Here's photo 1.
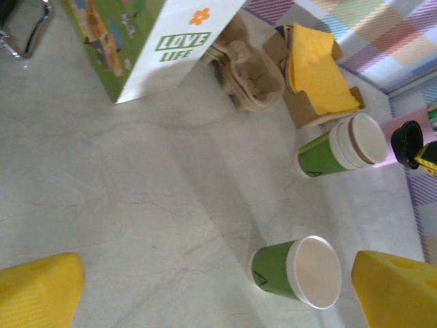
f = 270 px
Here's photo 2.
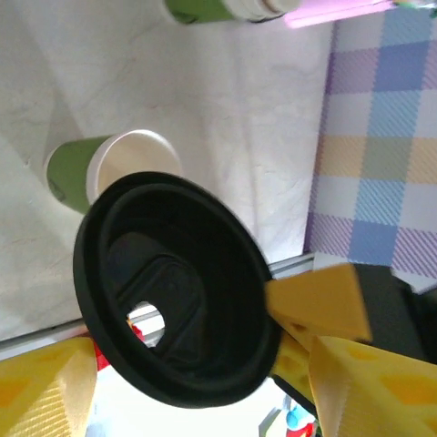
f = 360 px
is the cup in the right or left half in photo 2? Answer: left
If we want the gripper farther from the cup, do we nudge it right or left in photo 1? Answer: left
